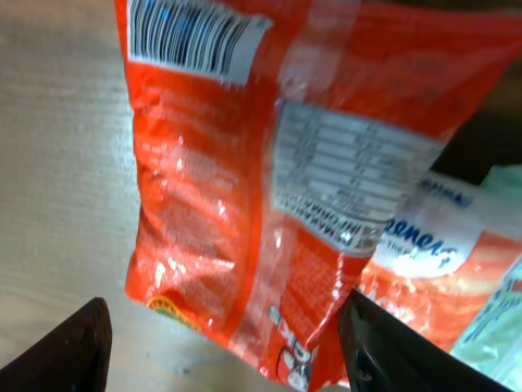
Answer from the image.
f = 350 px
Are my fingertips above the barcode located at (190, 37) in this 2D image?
no
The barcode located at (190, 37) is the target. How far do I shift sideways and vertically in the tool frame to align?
left 6 mm and up 70 mm
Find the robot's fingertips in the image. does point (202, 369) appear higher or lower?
lower
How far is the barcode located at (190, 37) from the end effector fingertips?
76 mm
